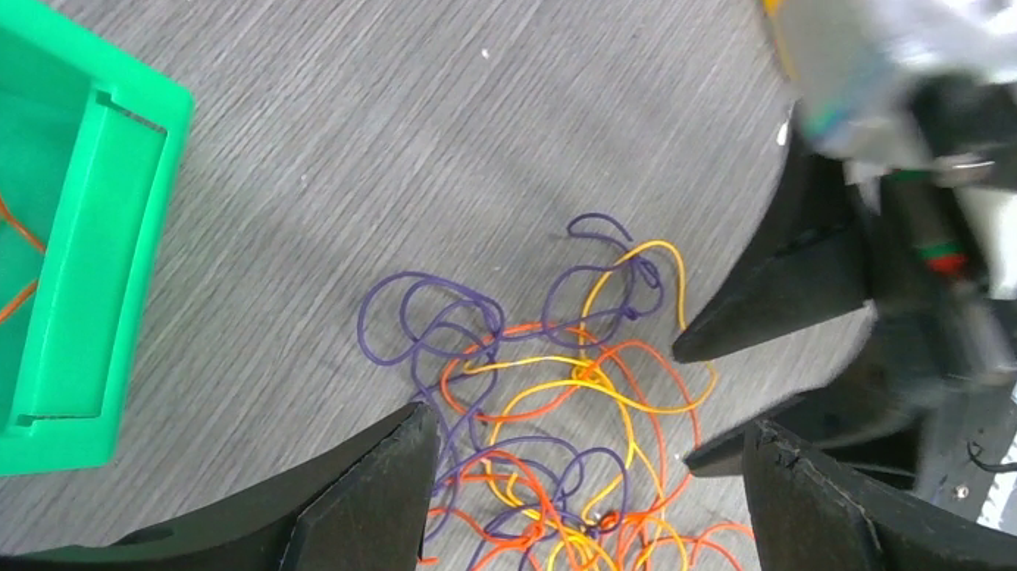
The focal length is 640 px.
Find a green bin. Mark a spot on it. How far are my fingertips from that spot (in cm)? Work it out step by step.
Where the fingertips would meet: pixel (587, 425), depth ≈ 14.9 cm
Green bin: pixel (62, 380), depth ≈ 17.8 cm
Forward = object depth − fingertip depth = 17.8 − 14.9 = 2.9 cm
Right of the fingertips ≈ -14.9 cm
Down from the fingertips ≈ -0.9 cm
Distance = √(forward² + right² + down²) = √(2.9² + (-14.9)² + (-0.9)²) = 15.2 cm
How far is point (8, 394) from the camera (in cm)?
20.2
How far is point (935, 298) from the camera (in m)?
0.145
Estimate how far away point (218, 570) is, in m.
0.063
